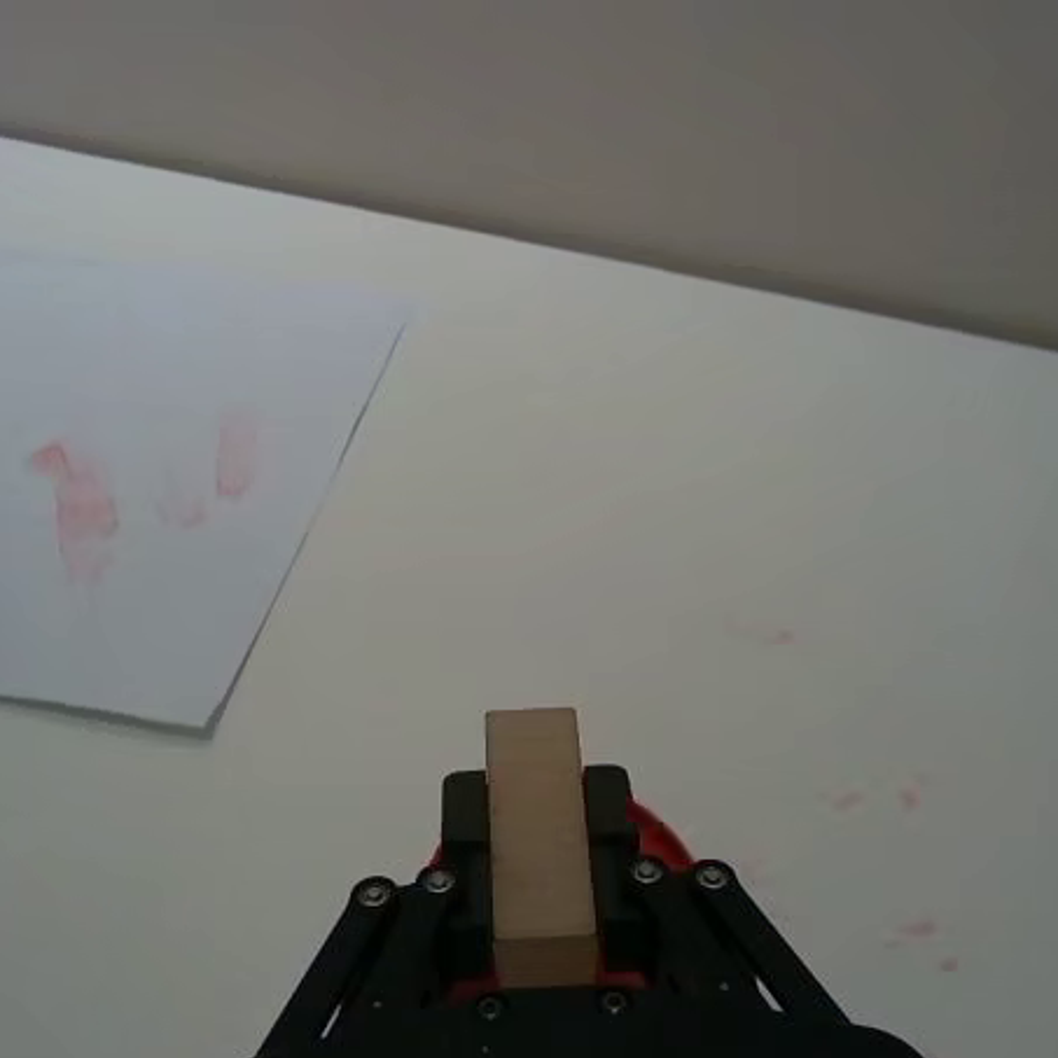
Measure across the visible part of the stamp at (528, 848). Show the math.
Real size ≈ 1.6 cm
Edge pixels: (491, 850), (586, 845)
Size in pixels = √((586 − 491)² + (850 − 845)²) = 95 px
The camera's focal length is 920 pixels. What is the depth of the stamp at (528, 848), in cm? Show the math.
Depth = focal length × real size ÷ size in pixels = 920 × 1.6 ÷ 95 = 15.5 cm
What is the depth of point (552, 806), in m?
0.159
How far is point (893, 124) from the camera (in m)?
0.339
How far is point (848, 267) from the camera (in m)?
0.382
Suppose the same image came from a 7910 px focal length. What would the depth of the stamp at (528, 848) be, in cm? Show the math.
Depth = focal length × real size ÷ size in pixels = 7910 × 1.6 ÷ 95 = 133.2 cm
